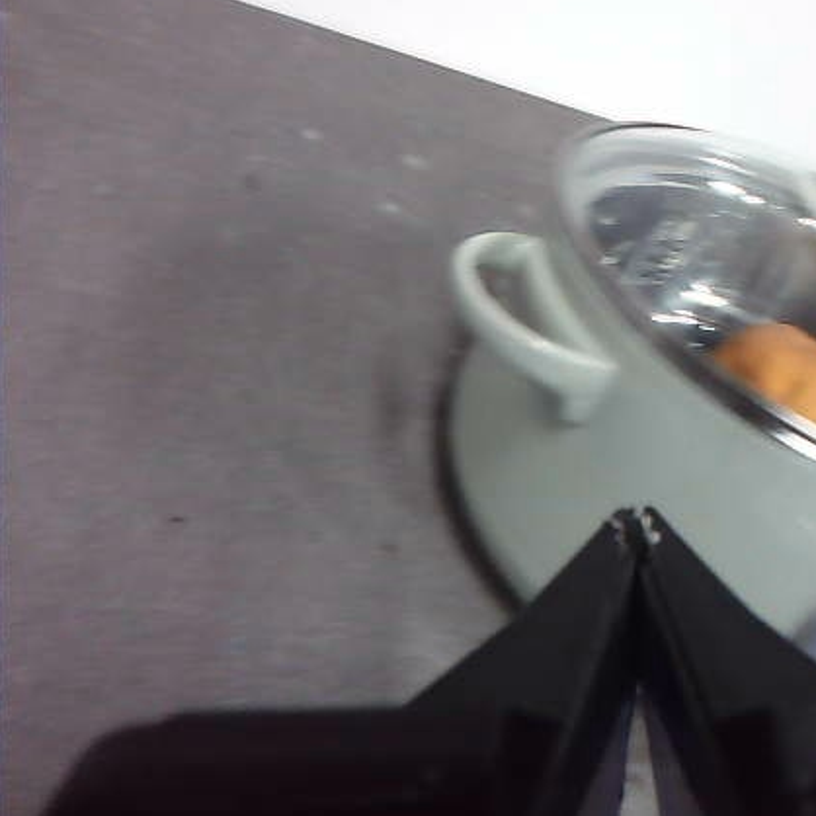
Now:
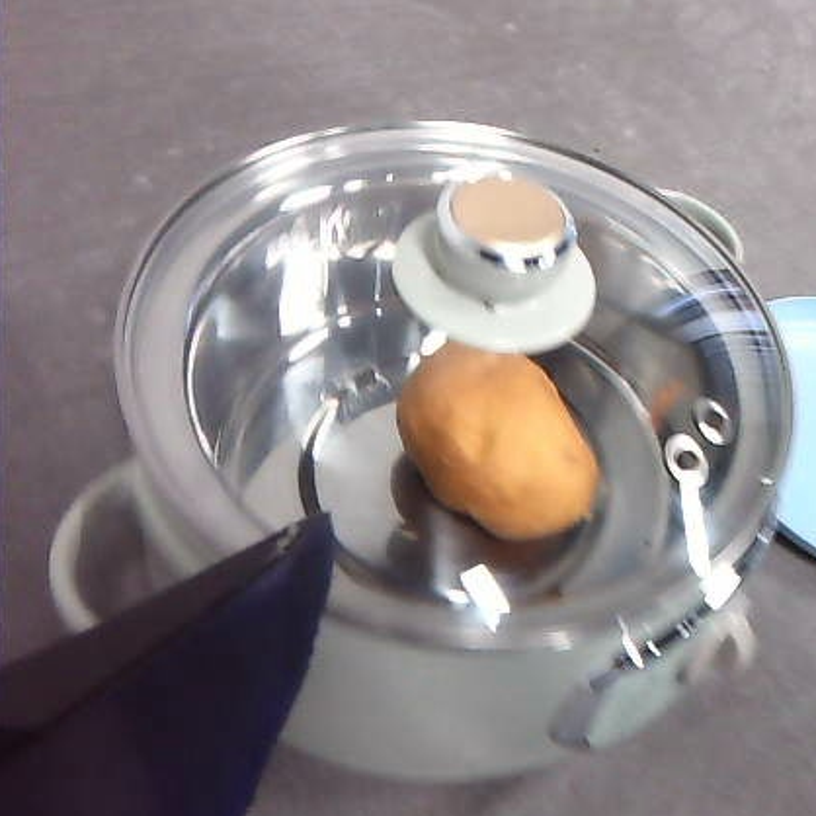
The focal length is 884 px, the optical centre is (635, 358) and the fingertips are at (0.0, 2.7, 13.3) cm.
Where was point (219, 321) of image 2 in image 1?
[608, 218]
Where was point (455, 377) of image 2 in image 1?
[775, 339]
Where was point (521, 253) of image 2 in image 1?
out of view
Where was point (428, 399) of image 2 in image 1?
[746, 345]
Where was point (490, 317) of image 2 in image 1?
out of view
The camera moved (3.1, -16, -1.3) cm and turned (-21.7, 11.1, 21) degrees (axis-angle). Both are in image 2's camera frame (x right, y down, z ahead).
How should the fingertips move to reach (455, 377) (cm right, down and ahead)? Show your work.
Same point in image 1: (775, 339)
Lens distortion: small
Corrected for the turn = (775, 339) rotated by (21.7, -11.1, -21) degrees = (527, -29)
Disparity in y = -29 - 377 = -406 px
Pixels from centre = -29 - 358 = -387 px
Depth = (focal length · move down - pixels from centre · move ahead) / disparity = (884 · (-16) - (-387) · (-1.3)) / (-406) = (-14144 - 503.1) / (-406) = -14647.1 / (-406) = 36.1 cm
Right of the camera = (x - centre x) · depth / focal length = (455 - 635) · 36.1 / 884 = -7.4 cm
Down from the camera = (y - centre y) · depth / focal length = (377 - 358) · 36.1 / 884 = 0.8 cm
From the fingertips = (right, down, depth) - fingertips = (-7.4, 0.8, 36.1) - (0.0, 2.7, 13.3) = (-7.4, -1.9, 22.8) cm
Is that point where the fingertips would close? no
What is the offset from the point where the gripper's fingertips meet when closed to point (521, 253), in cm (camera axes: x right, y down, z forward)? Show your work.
Same point in image 1: out of view, so can't triangulate
Depth by eye ≈ 28.3 cm
Right of the camera = (x - centre x) · depth / focal length = (521 - 635) · 28.3 / 884 = -3.6 cm
Down from the camera = (y - centre y) · depth / focal length = (253 - 358) · 28.3 / 884 = -3.4 cm
From the fingertips = (right, down, depth) - fingertips = (-3.6, -3.4, 28.3) - (0.0, 2.7, 13.3) = (-3.6, -6.1, 15.0) cm
Is that point where the fingertips would close? no
